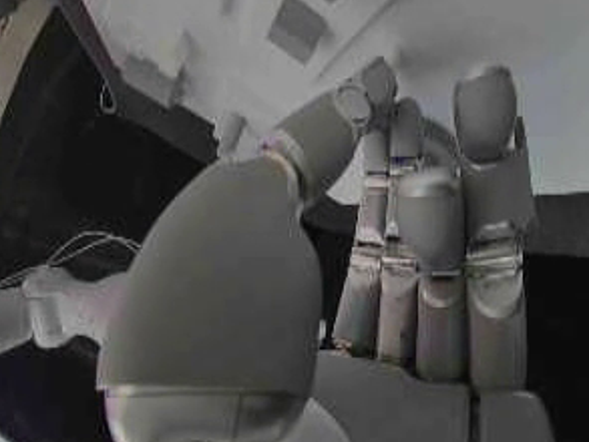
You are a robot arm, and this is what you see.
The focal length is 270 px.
(1) Would a ruler show the grey block at 298,27 as wider than 0.8 cm?
Solution: Yes.
(2) I'd like the distance from the camera to the grey block at 298,27.
Solution: About 11.0 cm.
